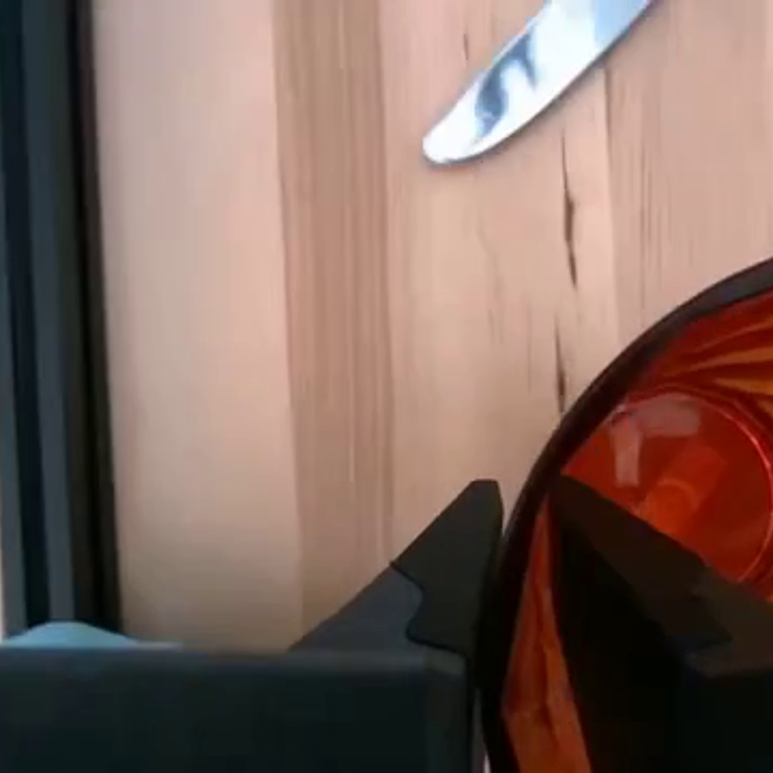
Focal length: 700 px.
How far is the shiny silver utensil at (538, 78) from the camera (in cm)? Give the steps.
Real size ≈ 1.8 cm
Edges: (507, 47), (556, 95)
Size in pixels = √((556 - 507)² + (95 - 47)²) = 69 px
Depth = focal length · real size / size in pixels = 700 · 1.8 / 69 = 18.3 cm
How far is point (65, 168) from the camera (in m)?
0.180
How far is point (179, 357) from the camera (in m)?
0.185
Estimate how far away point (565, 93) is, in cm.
17.6
